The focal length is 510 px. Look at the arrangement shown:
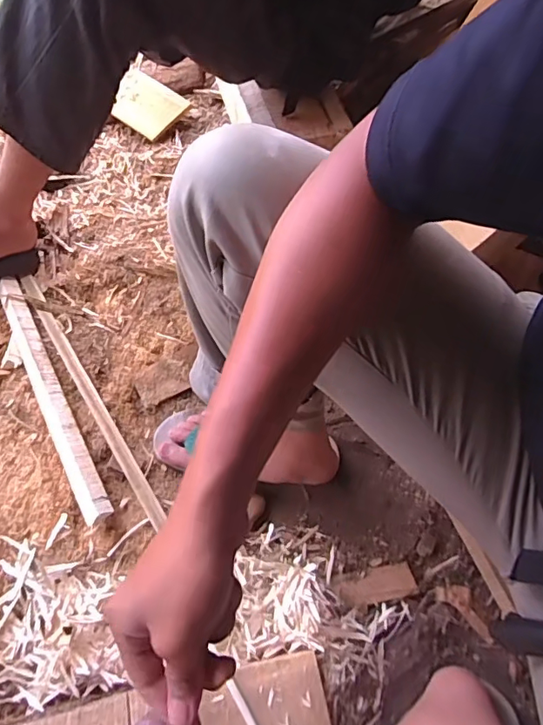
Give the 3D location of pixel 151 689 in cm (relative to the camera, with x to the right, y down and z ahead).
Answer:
(-7.6, 19.8, 33.0)

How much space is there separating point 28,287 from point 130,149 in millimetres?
416

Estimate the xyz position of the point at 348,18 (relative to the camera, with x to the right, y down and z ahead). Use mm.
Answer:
(122, -556, 773)

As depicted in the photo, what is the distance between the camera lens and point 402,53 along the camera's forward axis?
3.050ft

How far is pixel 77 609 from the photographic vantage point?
631 mm

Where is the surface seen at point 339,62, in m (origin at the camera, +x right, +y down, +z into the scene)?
(0.113, -0.510, 0.818)

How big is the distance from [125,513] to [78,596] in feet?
0.355

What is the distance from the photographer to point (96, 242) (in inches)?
36.15

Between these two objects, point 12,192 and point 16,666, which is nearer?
point 16,666

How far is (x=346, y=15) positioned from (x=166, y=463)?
748mm

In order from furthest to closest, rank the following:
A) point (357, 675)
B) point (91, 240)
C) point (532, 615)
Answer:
point (91, 240)
point (357, 675)
point (532, 615)

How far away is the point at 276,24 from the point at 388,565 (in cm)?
78.1

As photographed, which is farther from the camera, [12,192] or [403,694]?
[12,192]

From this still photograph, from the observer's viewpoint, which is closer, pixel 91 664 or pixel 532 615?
pixel 532 615

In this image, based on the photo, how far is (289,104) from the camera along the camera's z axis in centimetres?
85.3

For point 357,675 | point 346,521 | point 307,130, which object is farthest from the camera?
point 307,130

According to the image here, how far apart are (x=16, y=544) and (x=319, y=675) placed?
1.312 feet

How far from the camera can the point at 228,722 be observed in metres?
0.587

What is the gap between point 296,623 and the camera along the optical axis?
25.01 inches

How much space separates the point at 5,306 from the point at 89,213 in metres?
0.265

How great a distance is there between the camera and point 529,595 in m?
0.469

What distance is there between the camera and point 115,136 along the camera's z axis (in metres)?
1.093

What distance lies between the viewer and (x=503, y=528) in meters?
0.478
